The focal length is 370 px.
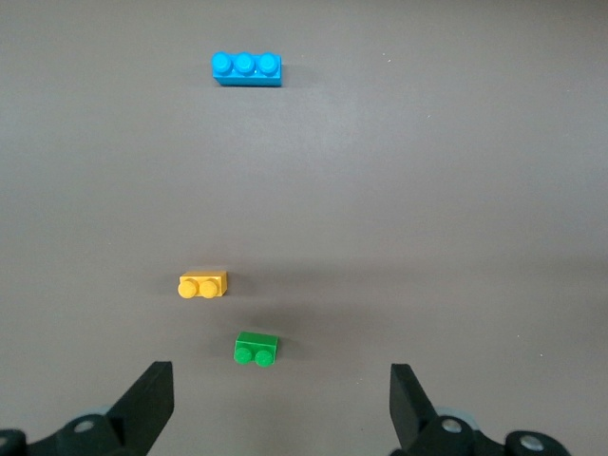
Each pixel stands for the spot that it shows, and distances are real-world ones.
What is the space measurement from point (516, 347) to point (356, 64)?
52.0 cm

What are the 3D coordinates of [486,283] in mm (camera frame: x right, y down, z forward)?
(289, 83, 589)

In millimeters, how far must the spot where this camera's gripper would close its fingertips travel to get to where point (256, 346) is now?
412

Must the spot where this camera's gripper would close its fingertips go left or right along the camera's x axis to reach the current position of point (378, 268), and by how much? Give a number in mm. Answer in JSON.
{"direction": "right", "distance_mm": 124}

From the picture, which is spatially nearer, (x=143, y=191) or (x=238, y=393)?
(x=143, y=191)

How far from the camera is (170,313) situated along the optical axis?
59.4cm

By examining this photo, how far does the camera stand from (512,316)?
0.60 m

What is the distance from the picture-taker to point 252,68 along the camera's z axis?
1.630ft

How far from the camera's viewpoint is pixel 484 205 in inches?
22.55

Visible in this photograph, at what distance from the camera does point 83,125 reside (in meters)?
0.56

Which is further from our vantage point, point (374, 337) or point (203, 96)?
point (374, 337)

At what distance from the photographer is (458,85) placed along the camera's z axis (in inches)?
21.61

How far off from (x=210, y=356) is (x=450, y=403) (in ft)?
1.34

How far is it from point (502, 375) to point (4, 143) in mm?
874

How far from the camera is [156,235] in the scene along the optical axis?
0.58m

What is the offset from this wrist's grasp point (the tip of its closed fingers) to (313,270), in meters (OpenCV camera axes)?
(0.020, -0.002, 0.421)

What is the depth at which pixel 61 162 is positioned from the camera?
0.56 m

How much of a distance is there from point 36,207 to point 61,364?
0.855 ft

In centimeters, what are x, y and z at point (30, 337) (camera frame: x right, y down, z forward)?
(-45.3, 17.3, 59.9)

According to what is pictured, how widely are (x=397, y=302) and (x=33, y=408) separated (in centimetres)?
63.3

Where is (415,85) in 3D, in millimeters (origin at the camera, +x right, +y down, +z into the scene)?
(163, -220, 549)

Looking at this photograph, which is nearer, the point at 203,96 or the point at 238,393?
the point at 203,96

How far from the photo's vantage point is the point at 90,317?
0.59 meters

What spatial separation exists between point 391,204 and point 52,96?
0.54 metres

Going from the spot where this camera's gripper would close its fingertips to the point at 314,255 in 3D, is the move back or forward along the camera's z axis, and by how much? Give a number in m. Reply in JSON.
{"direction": "forward", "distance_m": 0.418}
